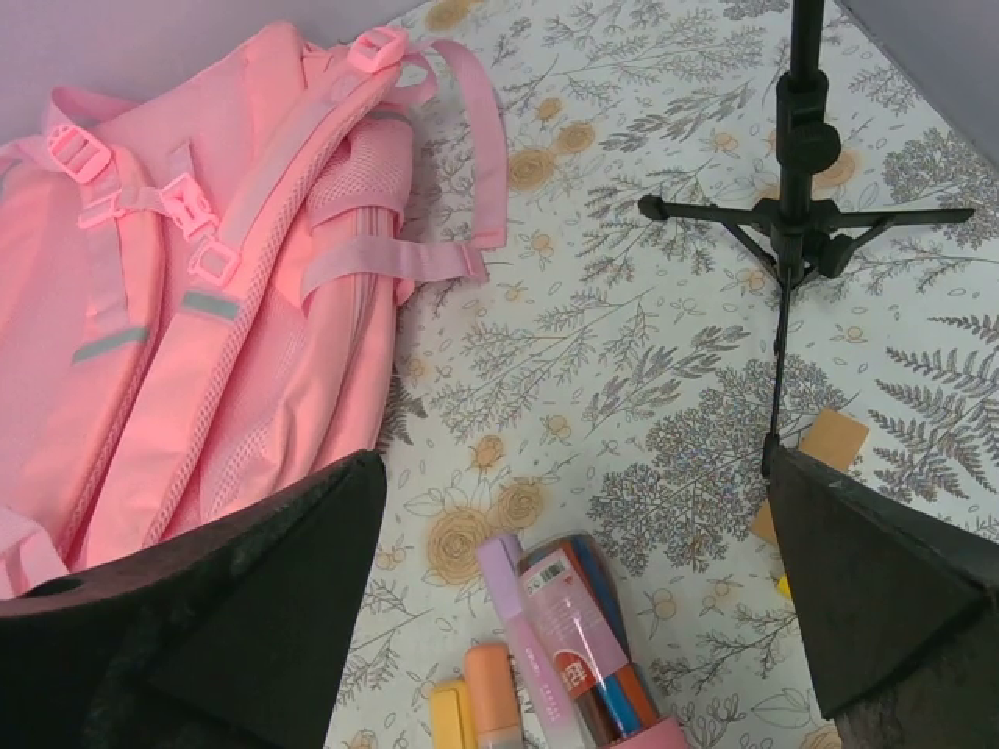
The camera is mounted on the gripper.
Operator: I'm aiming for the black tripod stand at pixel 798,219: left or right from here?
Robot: right
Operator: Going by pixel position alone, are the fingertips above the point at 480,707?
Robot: yes
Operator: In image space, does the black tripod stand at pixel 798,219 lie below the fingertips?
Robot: no
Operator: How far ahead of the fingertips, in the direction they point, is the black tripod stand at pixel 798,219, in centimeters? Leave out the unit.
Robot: 18.2
